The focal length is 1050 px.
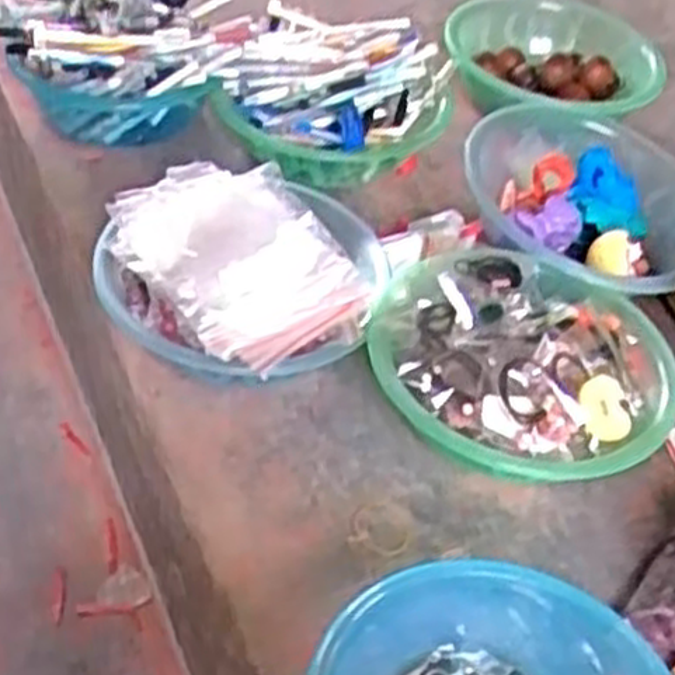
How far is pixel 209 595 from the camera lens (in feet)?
2.42

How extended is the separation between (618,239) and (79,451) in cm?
54.0

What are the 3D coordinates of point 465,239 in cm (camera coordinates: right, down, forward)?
(11.3, -8.7, 96.6)

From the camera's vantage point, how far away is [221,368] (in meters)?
0.77

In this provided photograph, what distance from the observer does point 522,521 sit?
79.8 centimetres

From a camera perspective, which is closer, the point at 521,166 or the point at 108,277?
the point at 108,277

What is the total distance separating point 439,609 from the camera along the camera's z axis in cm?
67.6

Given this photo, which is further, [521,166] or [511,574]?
[521,166]

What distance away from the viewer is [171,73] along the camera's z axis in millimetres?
992

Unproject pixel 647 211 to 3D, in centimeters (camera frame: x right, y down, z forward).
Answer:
(29.4, -11.9, 104.6)

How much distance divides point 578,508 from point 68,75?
1.938 ft

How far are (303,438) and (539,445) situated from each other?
182mm

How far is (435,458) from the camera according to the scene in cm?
82.1

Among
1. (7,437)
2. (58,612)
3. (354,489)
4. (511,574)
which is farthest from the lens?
(7,437)

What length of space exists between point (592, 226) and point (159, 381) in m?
0.43

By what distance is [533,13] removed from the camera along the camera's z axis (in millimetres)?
1235

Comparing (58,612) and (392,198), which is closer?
(58,612)

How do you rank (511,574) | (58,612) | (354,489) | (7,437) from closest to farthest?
(511,574) → (354,489) → (58,612) → (7,437)

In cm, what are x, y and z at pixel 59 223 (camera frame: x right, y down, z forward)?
(-27.3, -11.2, 102.7)

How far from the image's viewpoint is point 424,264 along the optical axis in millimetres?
878

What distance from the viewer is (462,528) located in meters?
0.79

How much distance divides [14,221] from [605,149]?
0.64m

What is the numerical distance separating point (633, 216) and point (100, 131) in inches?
20.45
